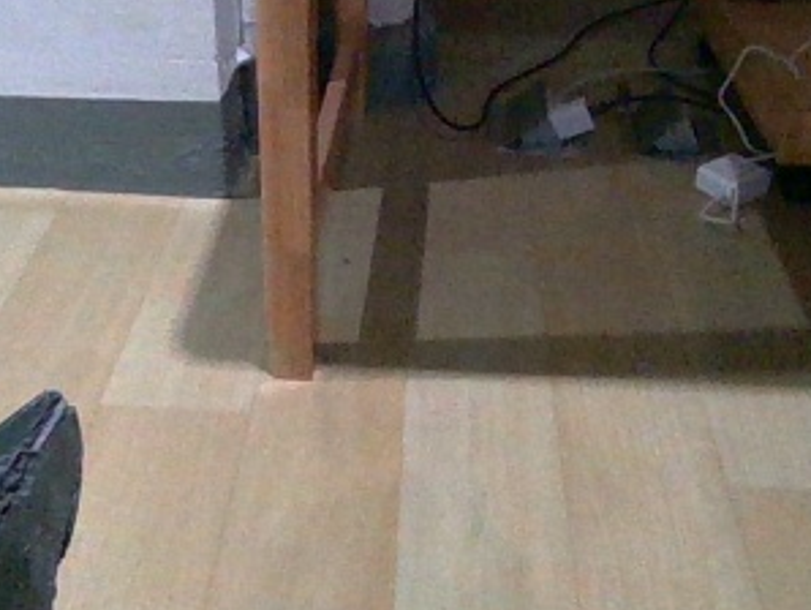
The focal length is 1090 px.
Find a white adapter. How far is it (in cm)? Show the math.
Position in the image: (730, 178)
Edges: (695, 181), (771, 181)
Size in the image = 771 - 695 = 76 px
Real size ≈ 8.0 cm
Depth = focal length · real size / size in the image = 1090 · 8.0 / 76 = 114.7 cm
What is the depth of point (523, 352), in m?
0.91
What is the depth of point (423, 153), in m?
1.20
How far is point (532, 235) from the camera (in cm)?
106.3
